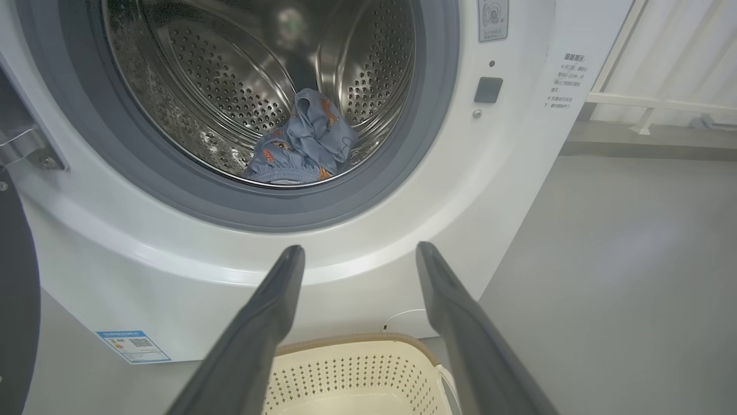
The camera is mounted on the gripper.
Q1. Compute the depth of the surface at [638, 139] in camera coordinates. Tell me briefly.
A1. Depth: 117.9 centimetres.

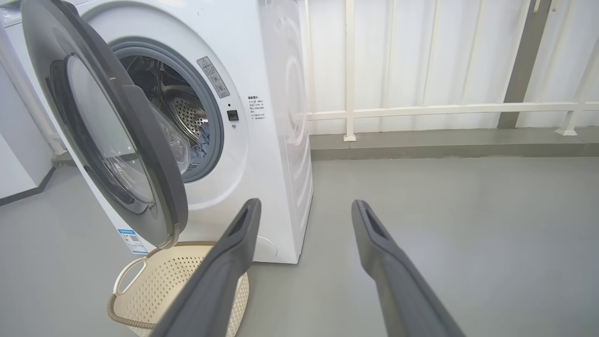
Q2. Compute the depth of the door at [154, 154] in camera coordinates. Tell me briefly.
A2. Depth: 28.8 centimetres.

